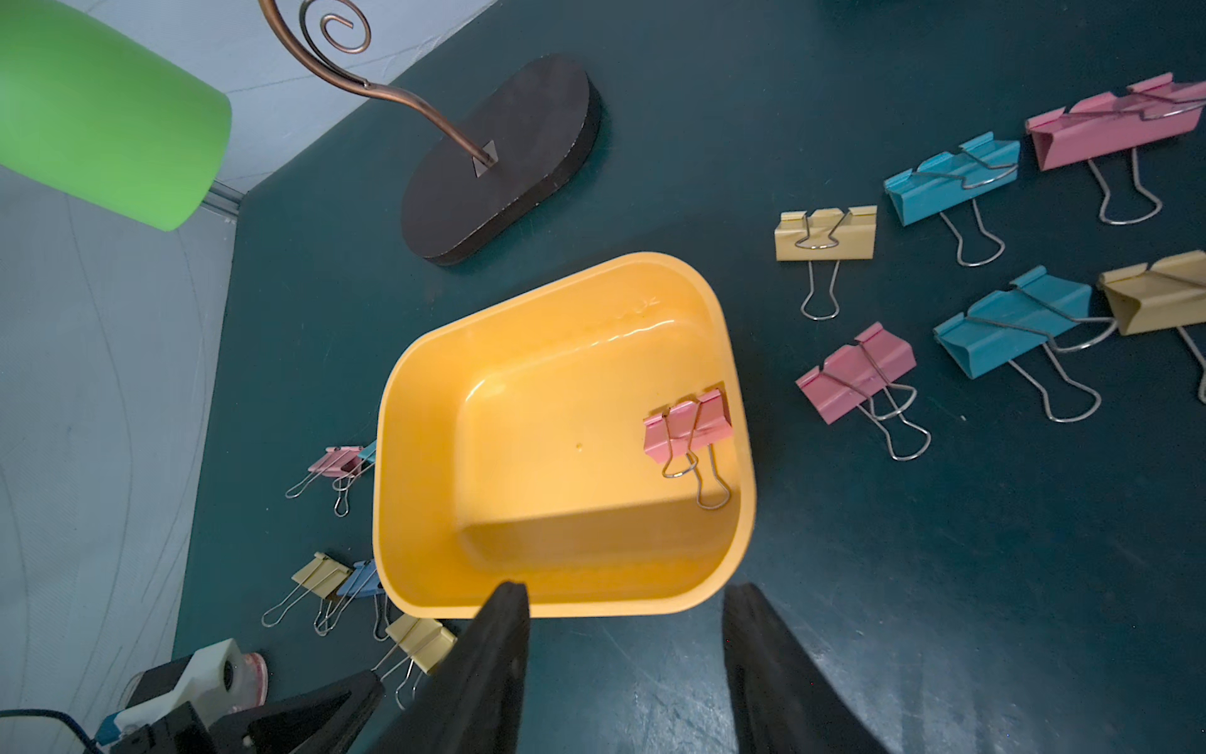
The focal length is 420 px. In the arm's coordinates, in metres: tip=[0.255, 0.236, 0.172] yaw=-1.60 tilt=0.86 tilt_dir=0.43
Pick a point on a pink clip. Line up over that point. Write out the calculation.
Pink clip: at (848, 365)
Spot straight below the gripper: (720, 560)
Offset right in the picture ≈ 0.060 m
Offset up in the picture ≈ 0.087 m
Picture right, in the arm's axes = (cos(yaw), sin(yaw)) = (cos(-1.60), sin(-1.60)) = (-0.029, -1.000)
Picture up, in the arm's axes = (-sin(yaw), cos(yaw)) = (1.000, -0.029)
Move = offset right · picture right + offset up · picture up = 0.060 · (-0.029, -1.000) + 0.087 · (1.000, -0.029) = (0.085, -0.063) m
Goal = tip + move = (0.255, 0.236) + (0.085, -0.063) = (0.340, 0.173) m
Distance to move = √(0.085² + (-0.063)²) = 0.106 m
Lined up before the move (within 0.02 m)? 0.106 ≥ 0.02, so no
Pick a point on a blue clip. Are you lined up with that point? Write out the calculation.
Blue clip: at (948, 179)
Spot straight below the gripper: (720, 560)
Offset right in the picture ≈ 0.117 m
Offset up in the picture ≈ 0.170 m
Picture right, in the arm's axes = (cos(yaw), sin(yaw)) = (cos(-1.60), sin(-1.60)) = (-0.029, -1.000)
Picture up, in the arm's axes = (-sin(yaw), cos(yaw)) = (1.000, -0.029)
Move = offset right · picture right + offset up · picture up = 0.117 · (-0.029, -1.000) + 0.170 · (1.000, -0.029) = (0.167, -0.122) m
Goal = tip + move = (0.255, 0.236) + (0.167, -0.122) = (0.422, 0.114) m
Distance to move = √(0.167² + (-0.122)²) = 0.207 m
Lined up (within 0.02 m)? 0.207 ≥ 0.02, so no
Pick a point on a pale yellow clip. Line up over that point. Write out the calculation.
Pale yellow clip: at (831, 234)
Spot straight below the gripper: (720, 560)
Offset right in the picture ≈ 0.061 m
Offset up in the picture ≈ 0.149 m
Picture right, in the arm's axes = (cos(yaw), sin(yaw)) = (cos(-1.60), sin(-1.60)) = (-0.029, -1.000)
Picture up, in the arm's axes = (-sin(yaw), cos(yaw)) = (1.000, -0.029)
Move = offset right · picture right + offset up · picture up = 0.061 · (-0.029, -1.000) + 0.149 · (1.000, -0.029) = (0.147, -0.065) m
Goal = tip + move = (0.255, 0.236) + (0.147, -0.065) = (0.402, 0.171) m
Distance to move = √(0.147² + (-0.065)²) = 0.161 m
Lined up before the move (within 0.02 m)? 0.161 ≥ 0.02, so no
